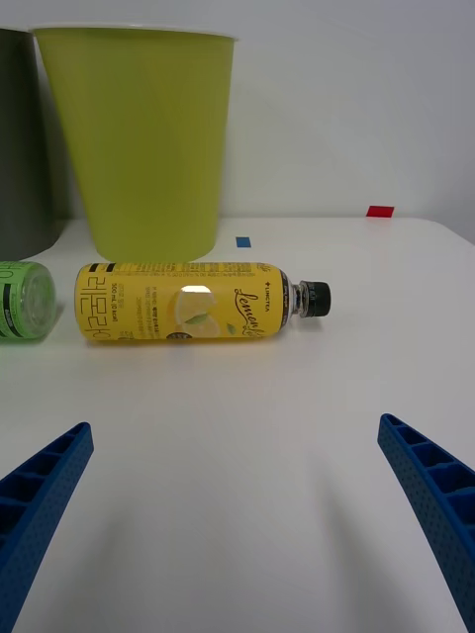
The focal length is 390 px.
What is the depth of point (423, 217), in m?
0.65
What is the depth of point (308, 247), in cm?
52.1
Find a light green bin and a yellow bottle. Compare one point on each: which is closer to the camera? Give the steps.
Light green bin: pixel (143, 135), depth ~ 36.9 cm
Yellow bottle: pixel (202, 300), depth ~ 30.0 cm
Depths: 30.0 < 36.9
Answer: yellow bottle
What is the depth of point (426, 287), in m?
0.44
